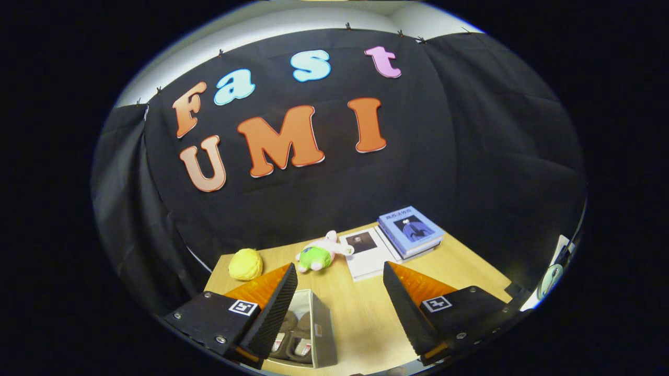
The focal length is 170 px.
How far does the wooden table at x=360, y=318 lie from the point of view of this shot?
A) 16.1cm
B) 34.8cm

B

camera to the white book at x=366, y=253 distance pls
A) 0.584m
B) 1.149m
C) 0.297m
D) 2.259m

A

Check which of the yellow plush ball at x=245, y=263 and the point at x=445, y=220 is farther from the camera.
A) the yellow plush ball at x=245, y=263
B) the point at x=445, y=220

B

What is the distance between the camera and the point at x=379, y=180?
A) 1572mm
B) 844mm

B

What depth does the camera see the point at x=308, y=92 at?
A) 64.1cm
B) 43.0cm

A

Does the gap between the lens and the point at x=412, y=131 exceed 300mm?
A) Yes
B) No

A

